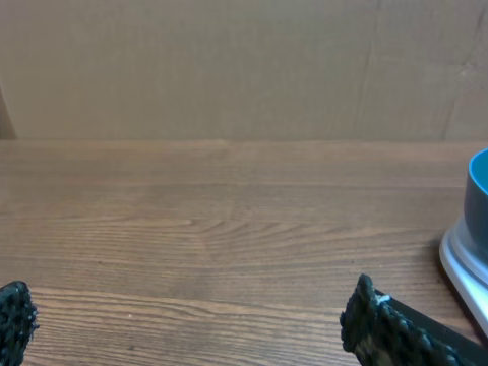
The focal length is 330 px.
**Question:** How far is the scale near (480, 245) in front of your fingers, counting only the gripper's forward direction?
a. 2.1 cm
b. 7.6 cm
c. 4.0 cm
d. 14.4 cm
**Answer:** d

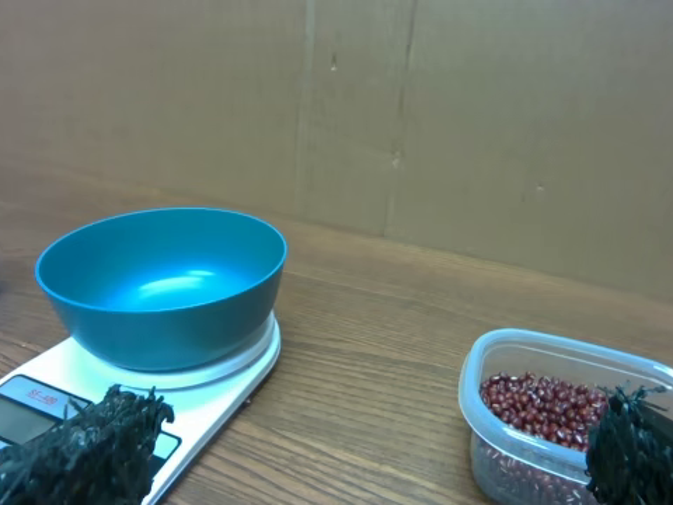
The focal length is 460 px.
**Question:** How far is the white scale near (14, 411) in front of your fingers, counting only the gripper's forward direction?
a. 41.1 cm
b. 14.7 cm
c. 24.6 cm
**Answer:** b

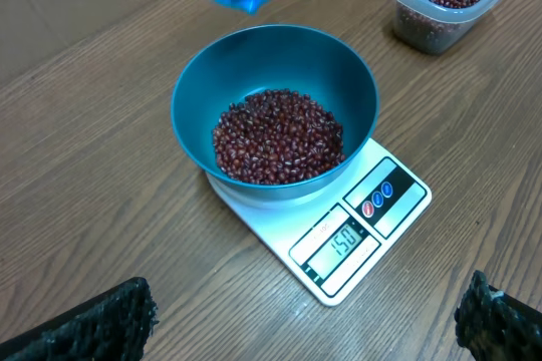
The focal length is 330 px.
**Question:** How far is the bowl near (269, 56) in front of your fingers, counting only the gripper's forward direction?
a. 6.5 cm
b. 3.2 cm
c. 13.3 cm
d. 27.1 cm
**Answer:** d

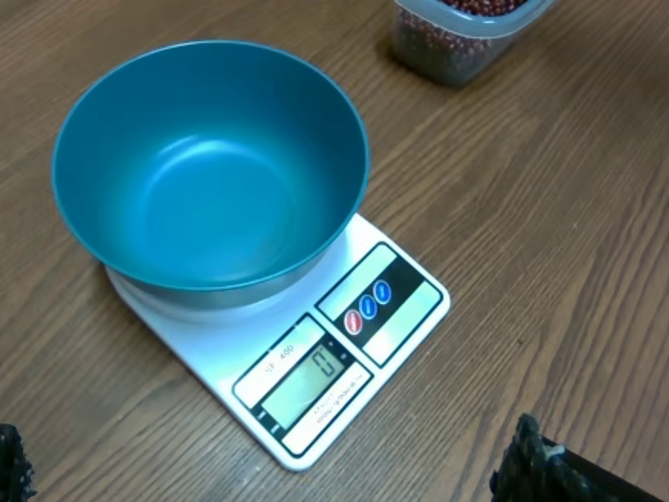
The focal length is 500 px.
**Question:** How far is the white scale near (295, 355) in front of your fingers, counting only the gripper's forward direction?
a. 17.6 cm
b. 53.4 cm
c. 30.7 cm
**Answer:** a

